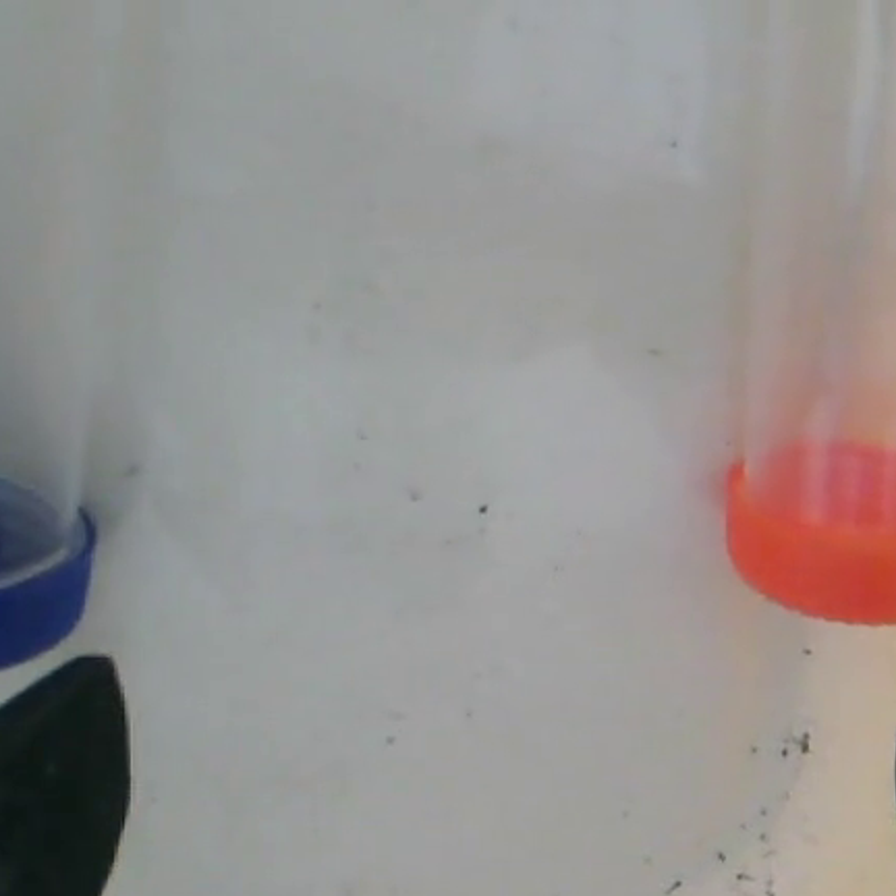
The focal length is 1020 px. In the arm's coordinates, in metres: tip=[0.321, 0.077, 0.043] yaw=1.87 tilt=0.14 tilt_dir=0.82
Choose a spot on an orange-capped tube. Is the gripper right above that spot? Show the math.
Orange-capped tube: at (886, 94)
Spot straight below the gripper: (497, 538)
Gap right in the picture ≈ 0.048 m
Gap up in the picture ≈ 0.065 m
Picture right, in the arm's axes = (cos(yaw), sin(yaw)) = (cos(1.87), sin(1.87)) = (-0.295, 0.956)
Picture up, in the arm's axes = (-sin(yaw), cos(yaw)) = (-0.956, -0.295)
Move = gap right × picture right + gap up × picture up = 0.048 × (-0.295, 0.956) + 0.065 × (-0.956, -0.295) = (-0.076, 0.027) m
Goal = tip + move = (0.321, 0.077) + (-0.076, 0.027) = (0.245, 0.104) m
Distance to move = √((-0.076)² + 0.027²) = 0.081 m
Lined up (within 0.02 m)? 0.081 ≥ 0.02, so no
